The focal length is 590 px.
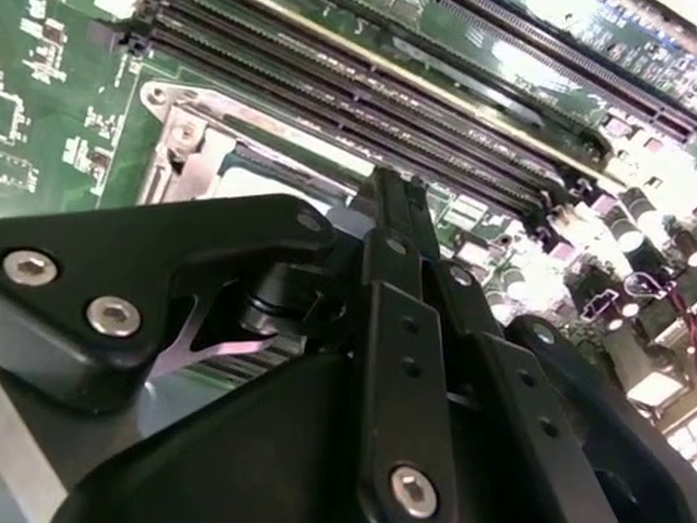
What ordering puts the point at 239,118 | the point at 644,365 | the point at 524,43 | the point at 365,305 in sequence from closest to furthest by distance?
the point at 365,305 → the point at 524,43 → the point at 239,118 → the point at 644,365

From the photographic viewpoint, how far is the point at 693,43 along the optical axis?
95 mm

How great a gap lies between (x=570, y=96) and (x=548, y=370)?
99 millimetres

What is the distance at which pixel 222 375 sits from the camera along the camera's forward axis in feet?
0.822

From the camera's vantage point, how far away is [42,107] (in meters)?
0.178

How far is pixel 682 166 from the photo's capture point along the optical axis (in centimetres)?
18.9

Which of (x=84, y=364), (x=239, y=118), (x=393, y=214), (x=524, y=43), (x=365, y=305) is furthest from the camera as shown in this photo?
(x=239, y=118)

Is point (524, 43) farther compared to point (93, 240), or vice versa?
point (524, 43)

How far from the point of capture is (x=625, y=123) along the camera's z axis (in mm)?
178

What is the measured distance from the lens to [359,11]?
0.507 ft

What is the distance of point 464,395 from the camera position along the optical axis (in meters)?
0.097

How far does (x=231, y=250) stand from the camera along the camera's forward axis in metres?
0.095

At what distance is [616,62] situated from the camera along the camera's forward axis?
168mm

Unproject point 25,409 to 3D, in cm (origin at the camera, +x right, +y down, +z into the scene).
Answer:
(-3.8, 1.7, 6.8)

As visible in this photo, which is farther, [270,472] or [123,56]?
[123,56]

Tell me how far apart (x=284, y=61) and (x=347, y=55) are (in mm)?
18

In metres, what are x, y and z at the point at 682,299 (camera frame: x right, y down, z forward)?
(0.121, 0.014, 0.212)

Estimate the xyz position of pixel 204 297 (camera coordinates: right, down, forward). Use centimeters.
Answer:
(-2.4, 0.6, 9.7)

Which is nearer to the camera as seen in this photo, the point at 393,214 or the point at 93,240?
the point at 93,240

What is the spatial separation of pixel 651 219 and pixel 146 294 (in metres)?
0.172

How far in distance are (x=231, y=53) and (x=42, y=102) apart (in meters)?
0.063

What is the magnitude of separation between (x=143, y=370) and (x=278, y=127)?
12.2 centimetres
